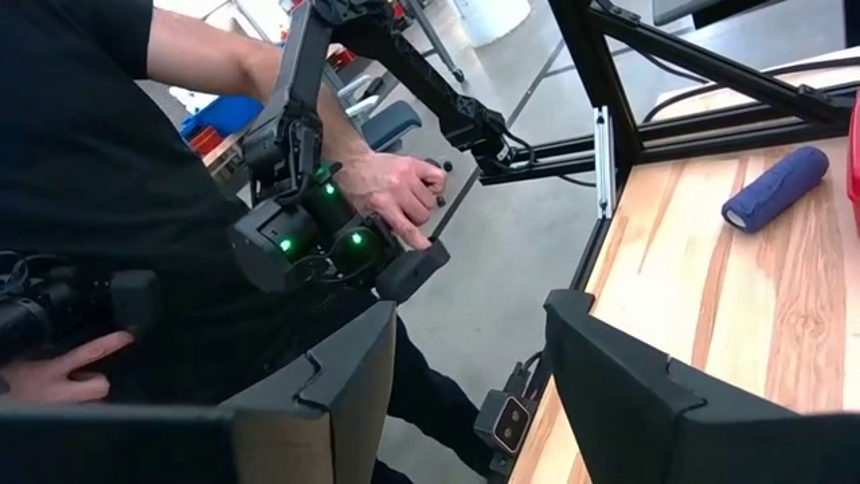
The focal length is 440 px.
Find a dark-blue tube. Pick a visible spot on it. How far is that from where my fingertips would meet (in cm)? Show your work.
Where the fingertips would meet: at (471, 318), depth ~ 10.9 cm
Dark-blue tube: at (793, 176), depth ~ 44.2 cm
Ahead = object depth - fingertip depth = 44.2 - 10.9 = 33.3 cm
Right of the fingertips ~ 36.4 cm
Down from the fingertips ~ -8.8 cm
Straight-line distance = sqrt(ahead**2 + right**2 + down**2) = sqrt(33.3**2 + 36.4**2 + (-8.8)**2) = 50.1 cm
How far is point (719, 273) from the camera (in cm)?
44.8
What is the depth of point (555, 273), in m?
1.88
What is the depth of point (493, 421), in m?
0.42
